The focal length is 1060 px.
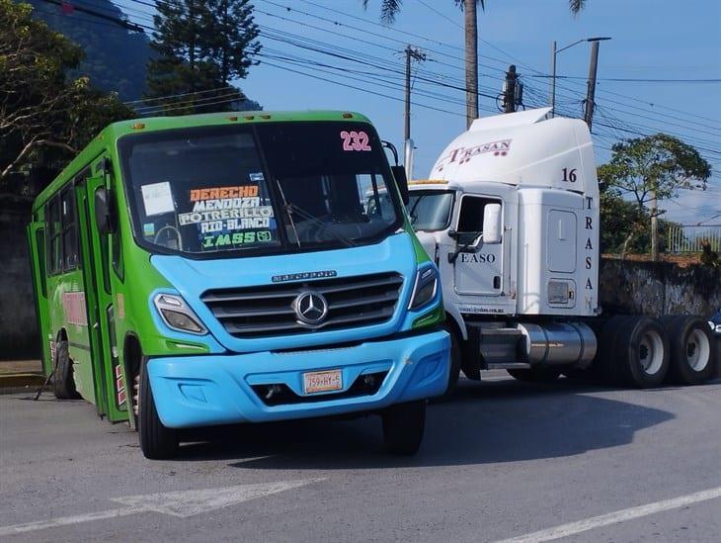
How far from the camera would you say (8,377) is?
1568cm

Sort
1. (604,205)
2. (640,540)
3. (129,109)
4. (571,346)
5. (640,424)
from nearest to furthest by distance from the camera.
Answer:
(640,540) → (640,424) → (571,346) → (129,109) → (604,205)

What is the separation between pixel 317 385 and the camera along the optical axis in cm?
782

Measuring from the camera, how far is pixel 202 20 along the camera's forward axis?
171ft

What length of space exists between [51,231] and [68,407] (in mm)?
2166

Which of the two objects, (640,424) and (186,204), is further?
(640,424)

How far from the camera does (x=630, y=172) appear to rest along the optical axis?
39.1 m

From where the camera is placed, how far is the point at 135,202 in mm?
8391

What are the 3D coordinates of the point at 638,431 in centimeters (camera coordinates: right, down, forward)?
(274, 158, 1041)

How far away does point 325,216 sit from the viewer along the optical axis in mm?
8516

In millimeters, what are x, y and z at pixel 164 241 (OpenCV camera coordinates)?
(-1520, -230, 8195)

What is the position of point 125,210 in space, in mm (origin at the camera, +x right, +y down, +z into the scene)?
(-1857, -485, 8367)

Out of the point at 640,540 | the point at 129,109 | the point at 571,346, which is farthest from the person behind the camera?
the point at 129,109

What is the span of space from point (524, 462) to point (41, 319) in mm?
8409

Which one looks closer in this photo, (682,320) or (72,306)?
(72,306)

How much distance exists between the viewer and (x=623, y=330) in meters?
14.5

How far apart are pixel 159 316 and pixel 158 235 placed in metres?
0.74

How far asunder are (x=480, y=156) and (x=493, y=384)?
3428mm

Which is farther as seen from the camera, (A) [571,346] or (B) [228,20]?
(B) [228,20]

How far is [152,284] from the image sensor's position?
7.88 metres

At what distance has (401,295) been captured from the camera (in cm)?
810

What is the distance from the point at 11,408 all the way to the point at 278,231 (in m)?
6.25

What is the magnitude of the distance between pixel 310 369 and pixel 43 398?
772 cm
